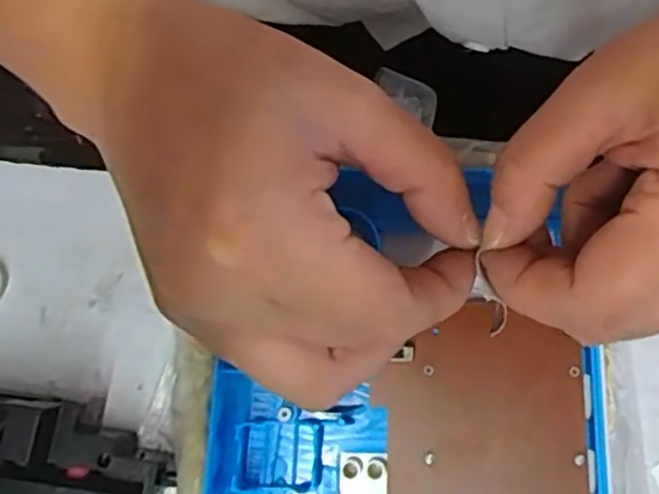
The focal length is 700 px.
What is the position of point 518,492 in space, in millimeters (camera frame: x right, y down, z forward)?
(64, 81, 241)

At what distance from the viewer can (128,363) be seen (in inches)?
12.05

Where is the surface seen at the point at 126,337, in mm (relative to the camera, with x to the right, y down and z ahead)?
(-82, 36, 308)

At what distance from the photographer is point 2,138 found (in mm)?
1022

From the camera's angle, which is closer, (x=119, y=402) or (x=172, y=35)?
(x=172, y=35)

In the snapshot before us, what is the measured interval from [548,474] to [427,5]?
170 millimetres

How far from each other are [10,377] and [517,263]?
221 mm

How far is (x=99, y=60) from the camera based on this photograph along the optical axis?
0.198m

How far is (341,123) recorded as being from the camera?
0.605ft

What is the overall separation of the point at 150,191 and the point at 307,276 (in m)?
0.049

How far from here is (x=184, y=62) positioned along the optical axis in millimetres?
181

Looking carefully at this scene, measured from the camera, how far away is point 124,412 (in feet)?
0.995

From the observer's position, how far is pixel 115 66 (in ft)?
0.636

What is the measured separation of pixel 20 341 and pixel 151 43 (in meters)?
0.175

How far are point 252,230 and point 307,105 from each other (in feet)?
0.129

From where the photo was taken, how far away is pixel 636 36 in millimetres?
189

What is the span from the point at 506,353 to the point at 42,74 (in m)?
0.174

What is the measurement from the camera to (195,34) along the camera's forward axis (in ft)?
0.608

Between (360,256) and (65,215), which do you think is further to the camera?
(65,215)

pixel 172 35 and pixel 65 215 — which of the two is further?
pixel 65 215

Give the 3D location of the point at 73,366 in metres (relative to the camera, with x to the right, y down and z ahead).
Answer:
(-0.103, 0.047, 0.310)
